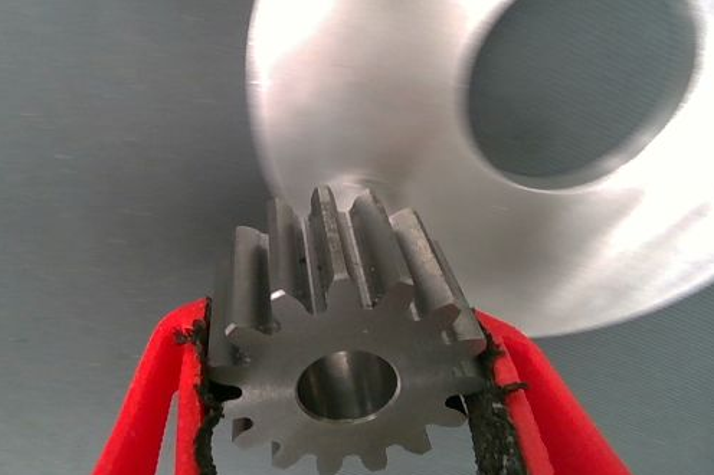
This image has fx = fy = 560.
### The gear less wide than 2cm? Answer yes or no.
no

